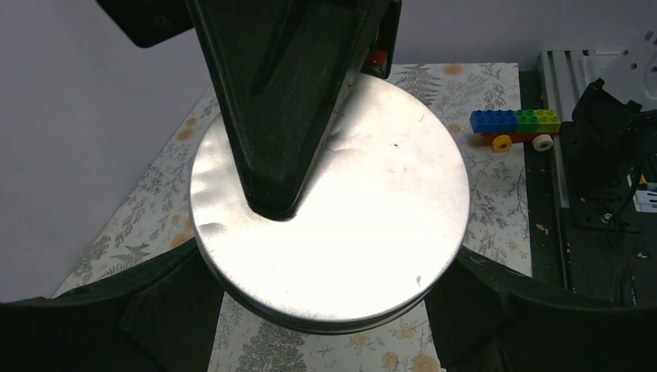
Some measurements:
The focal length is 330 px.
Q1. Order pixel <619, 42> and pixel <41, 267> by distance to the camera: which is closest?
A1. Closer: pixel <41, 267>

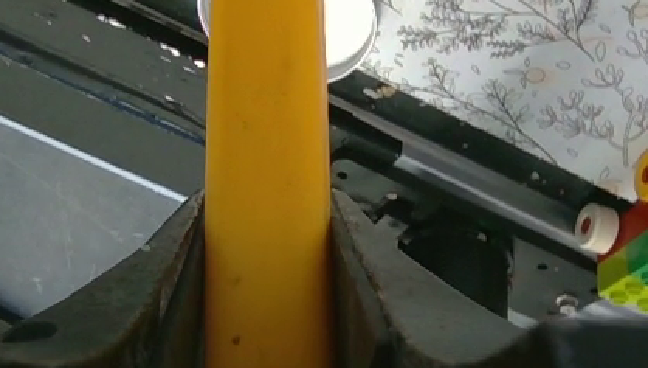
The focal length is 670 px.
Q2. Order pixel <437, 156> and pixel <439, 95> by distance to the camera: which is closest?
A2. Closer: pixel <439, 95>

